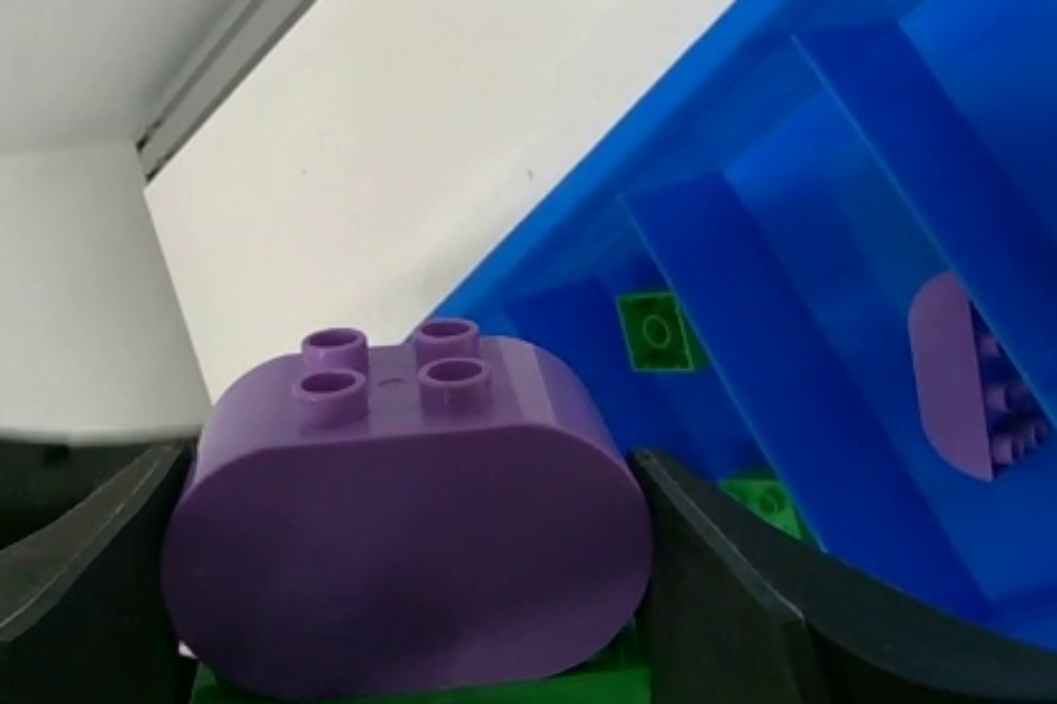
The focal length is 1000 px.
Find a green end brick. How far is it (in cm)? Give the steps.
Location: (662, 341)
Edges: (662, 293), (662, 369)
Span in the image = 369 - 293 = 76 px
Real span ≈ 3.1 cm
Depth = focal length × real span / span in the image = 1000 × 3.1 / 76 = 40.8 cm
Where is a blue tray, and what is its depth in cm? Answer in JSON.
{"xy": [944, 87], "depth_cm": 30.0}
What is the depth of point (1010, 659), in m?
0.07
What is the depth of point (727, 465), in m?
0.40
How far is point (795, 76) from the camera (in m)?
0.31
